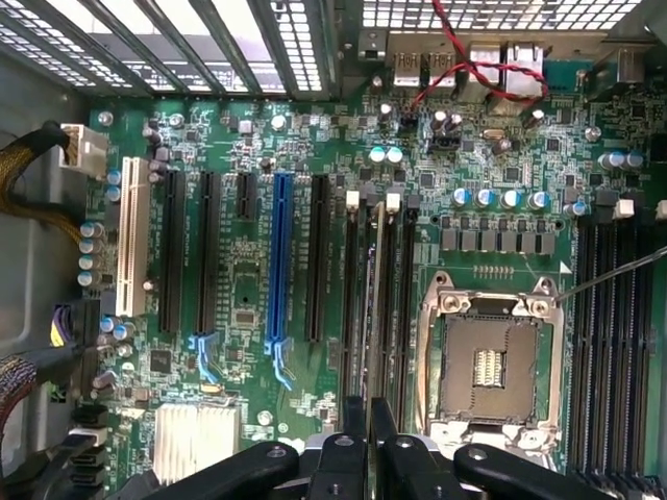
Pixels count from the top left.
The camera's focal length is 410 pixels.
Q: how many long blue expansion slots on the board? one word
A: One
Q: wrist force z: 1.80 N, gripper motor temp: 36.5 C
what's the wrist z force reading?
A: The wrist z force reads 1.80 N.
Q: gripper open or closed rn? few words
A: Closed, or very nearly
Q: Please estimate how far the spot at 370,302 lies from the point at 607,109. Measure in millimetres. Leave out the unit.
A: 166
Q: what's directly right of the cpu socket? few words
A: A bank of long black slots
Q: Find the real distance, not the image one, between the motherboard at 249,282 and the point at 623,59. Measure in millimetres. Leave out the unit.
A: 219
